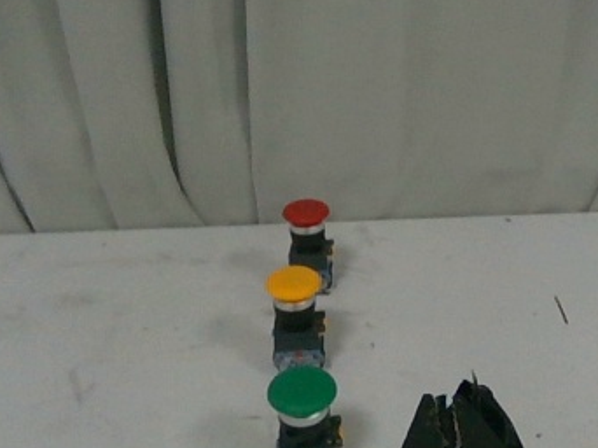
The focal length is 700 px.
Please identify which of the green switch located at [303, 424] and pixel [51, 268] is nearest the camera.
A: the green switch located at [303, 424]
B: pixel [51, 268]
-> A: the green switch located at [303, 424]
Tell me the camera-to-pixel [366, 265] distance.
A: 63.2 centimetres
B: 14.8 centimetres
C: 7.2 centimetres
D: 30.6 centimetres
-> A: 63.2 centimetres
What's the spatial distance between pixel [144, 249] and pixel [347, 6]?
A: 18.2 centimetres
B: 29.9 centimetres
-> B: 29.9 centimetres
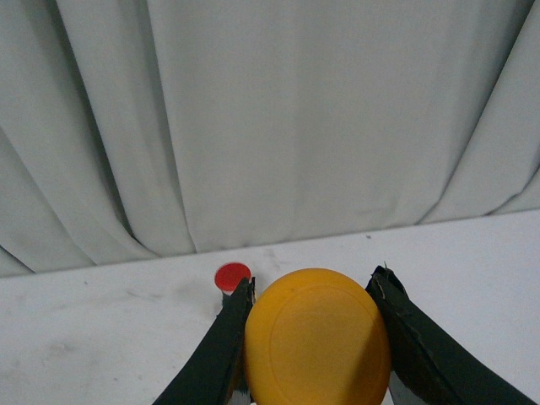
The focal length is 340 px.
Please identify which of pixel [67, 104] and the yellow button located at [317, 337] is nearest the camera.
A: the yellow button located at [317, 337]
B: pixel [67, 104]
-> A: the yellow button located at [317, 337]
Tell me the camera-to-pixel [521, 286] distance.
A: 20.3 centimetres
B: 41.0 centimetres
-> B: 41.0 centimetres
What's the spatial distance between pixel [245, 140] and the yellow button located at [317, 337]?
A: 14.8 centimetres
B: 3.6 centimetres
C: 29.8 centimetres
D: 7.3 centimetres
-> C: 29.8 centimetres
